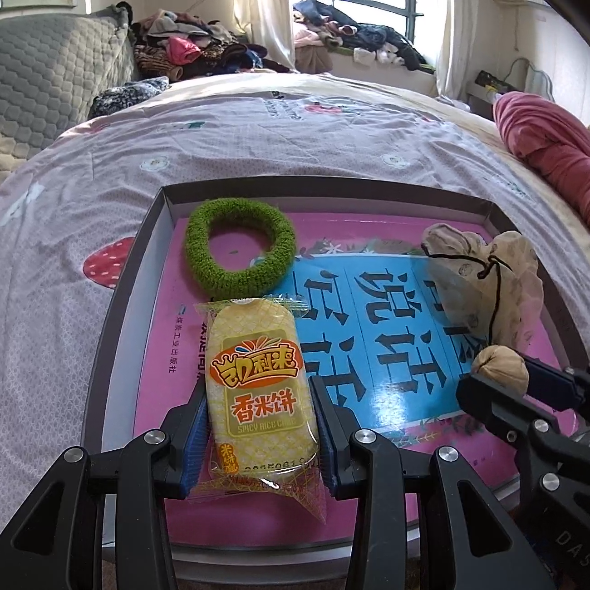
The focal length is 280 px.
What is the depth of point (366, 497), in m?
0.055
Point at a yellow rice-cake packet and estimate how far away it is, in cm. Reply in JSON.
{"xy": [258, 392], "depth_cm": 9.8}
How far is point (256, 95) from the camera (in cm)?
47.9
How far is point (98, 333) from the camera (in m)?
0.151
